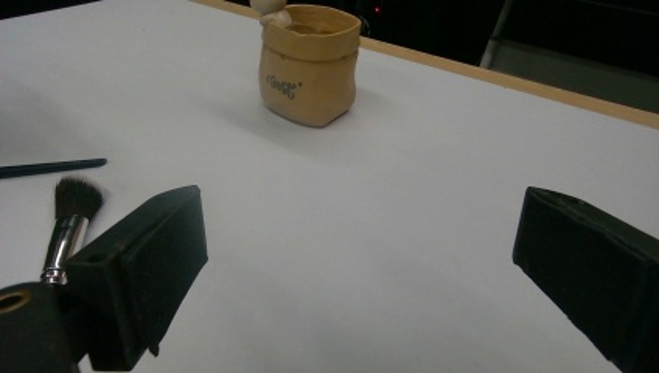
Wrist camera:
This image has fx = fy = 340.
Q1. The fluffy powder brush @ (x=70, y=216) or the tan sack-shaped pot @ (x=311, y=70): which one is farther away from the camera?
A1. The tan sack-shaped pot

Q2. Which is the more faraway one, point (x=84, y=145) or point (x=549, y=268)?
A2. Point (x=84, y=145)

Q3. how far away is point (x=631, y=115) from the camera in this shot
A3. 377 mm

Q4. Next, the distance between the tan sack-shaped pot @ (x=311, y=70) and the fluffy powder brush @ (x=70, y=216).
A4. 180 mm

Q5. Compute the depth of point (x=84, y=117) in camera coordinates.
A5. 285 mm

